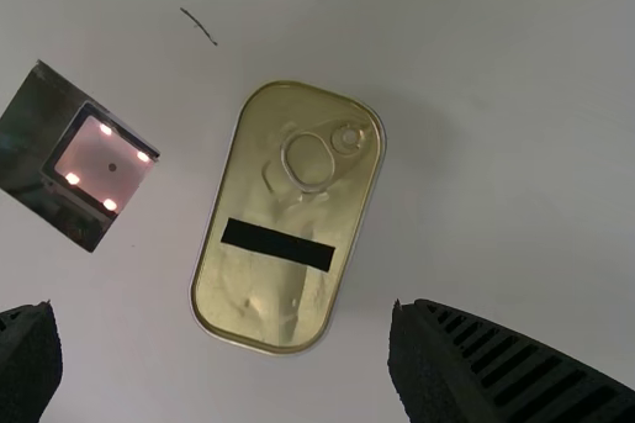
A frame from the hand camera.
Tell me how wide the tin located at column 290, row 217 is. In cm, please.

5.5 cm

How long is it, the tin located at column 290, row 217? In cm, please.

10.0 cm

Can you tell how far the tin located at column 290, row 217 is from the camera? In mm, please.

183 mm

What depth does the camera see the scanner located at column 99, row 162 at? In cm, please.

22.7 cm

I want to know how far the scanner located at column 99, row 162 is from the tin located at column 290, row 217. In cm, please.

10.2 cm

